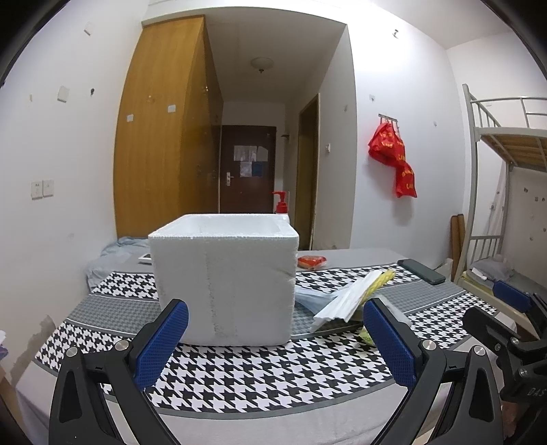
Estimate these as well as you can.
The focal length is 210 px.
Input: How far does the camera sit from the spot at column 403, row 287?
Output: around 440 millimetres
Input: How far does the camera sit from the spot at column 338, row 336?
Output: around 292 millimetres
Input: How far does the camera sit from the spot at column 343, row 364?
Output: around 234 millimetres
Input: How far does the camera sit from the spot at column 242, row 334?
Output: around 262 millimetres
Input: How far does the camera sit from the spot at column 115, row 234?
Output: around 1320 millimetres
